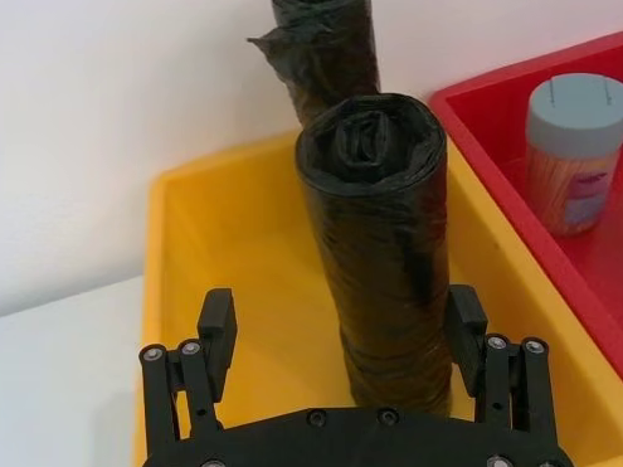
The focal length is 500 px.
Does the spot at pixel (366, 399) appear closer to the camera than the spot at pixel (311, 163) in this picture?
no

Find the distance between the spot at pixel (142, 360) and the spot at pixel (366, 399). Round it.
11 cm

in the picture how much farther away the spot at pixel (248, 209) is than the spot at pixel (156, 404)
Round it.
21 cm

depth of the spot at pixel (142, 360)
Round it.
14 cm

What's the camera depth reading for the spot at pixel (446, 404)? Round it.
23 cm

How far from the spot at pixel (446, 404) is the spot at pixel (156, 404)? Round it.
14 cm

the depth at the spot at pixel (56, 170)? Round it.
32 cm

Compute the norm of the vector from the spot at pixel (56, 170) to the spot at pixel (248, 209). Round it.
12 cm

